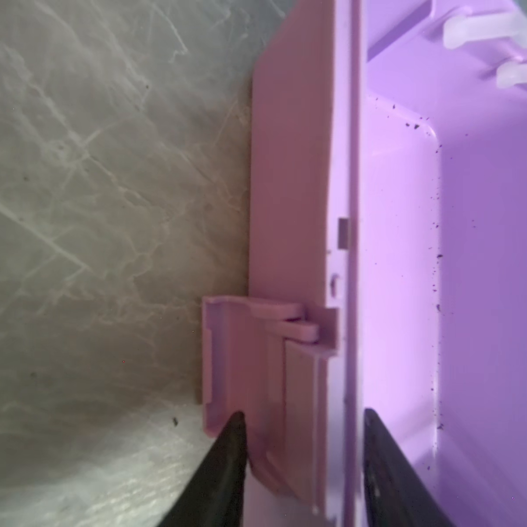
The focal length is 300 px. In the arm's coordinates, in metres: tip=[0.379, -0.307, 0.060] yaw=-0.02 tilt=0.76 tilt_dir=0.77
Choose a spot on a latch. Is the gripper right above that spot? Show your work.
Latch: at (241, 365)
Spot straight below the gripper: (247, 387)
Offset right in the image ≈ -0.014 m
Offset up in the image ≈ 0.018 m
Image right, in the arm's axes = (cos(yaw), sin(yaw)) = (cos(-0.02), sin(-0.02)) = (1.000, -0.020)
Image up, in the arm's axes = (-sin(yaw), cos(yaw)) = (0.020, 1.000)
Move = offset right × image right + offset up × image up = -0.014 × (1.000, -0.020) + 0.018 × (0.020, 1.000) = (-0.014, 0.018) m
New position = tip + move = (0.379, -0.307) + (-0.014, 0.018) = (0.365, -0.289) m
Distance to move = √((-0.014)² + 0.018²) = 0.023 m
Lined up (within 0.02 m)? 0.023 ≥ 0.02, so no
